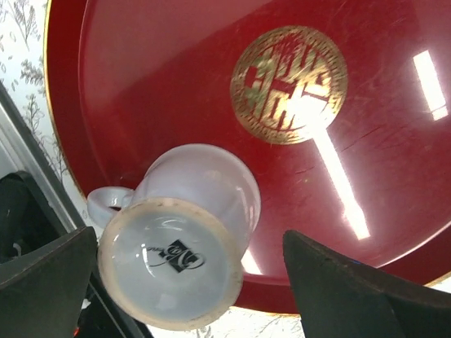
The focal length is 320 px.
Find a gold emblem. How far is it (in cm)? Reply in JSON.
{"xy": [289, 87], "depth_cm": 20.1}
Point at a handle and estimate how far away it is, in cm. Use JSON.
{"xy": [105, 199], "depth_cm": 20.4}
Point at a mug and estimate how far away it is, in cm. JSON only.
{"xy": [174, 244], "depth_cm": 14.6}
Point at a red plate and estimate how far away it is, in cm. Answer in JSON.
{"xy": [249, 77], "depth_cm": 20.4}
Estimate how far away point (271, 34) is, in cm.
19.4
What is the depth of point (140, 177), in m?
0.23
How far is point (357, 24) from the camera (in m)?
0.18
